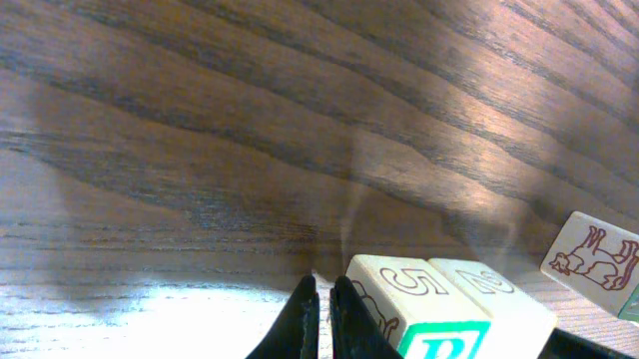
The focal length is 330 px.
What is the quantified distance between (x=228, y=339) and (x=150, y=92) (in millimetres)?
71

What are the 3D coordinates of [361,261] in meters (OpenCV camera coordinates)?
(0.012, 0.024, 0.096)

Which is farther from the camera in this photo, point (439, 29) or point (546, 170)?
point (546, 170)

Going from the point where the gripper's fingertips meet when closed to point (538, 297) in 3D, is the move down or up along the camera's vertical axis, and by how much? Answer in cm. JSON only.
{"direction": "down", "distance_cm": 2.1}

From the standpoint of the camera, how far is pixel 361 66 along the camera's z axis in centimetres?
8.1

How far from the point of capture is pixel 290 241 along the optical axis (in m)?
0.091

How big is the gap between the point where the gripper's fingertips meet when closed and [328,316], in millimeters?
15

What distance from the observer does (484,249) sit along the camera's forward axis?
12.3cm

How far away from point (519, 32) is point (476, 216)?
60 mm

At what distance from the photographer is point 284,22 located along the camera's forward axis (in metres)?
0.071

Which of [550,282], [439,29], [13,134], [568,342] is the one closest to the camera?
[13,134]

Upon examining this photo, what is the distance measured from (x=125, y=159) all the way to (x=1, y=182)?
2.2 cm

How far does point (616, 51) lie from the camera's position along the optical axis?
0.367ft

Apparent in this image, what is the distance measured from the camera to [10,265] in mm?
68

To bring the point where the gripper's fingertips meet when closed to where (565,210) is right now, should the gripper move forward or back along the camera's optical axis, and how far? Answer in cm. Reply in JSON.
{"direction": "forward", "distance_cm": 3.8}

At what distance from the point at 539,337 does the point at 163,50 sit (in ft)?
0.416

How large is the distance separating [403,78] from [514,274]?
103 mm

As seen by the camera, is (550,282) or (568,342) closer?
(568,342)

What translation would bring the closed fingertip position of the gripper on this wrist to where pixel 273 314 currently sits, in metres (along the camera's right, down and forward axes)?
(-0.014, 0.007, 0.002)

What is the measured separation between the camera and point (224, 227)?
0.270 ft

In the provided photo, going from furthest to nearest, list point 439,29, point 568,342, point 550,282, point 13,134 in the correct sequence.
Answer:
point 550,282 > point 568,342 > point 439,29 > point 13,134

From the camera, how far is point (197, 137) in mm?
73

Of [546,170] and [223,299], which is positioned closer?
[223,299]

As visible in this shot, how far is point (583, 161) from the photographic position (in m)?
0.126

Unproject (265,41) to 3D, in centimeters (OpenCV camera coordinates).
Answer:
(-1.2, -3.1, 7.1)

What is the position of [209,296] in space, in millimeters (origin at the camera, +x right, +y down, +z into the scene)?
(-31, 32, 88)

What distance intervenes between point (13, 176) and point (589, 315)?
9.68 inches
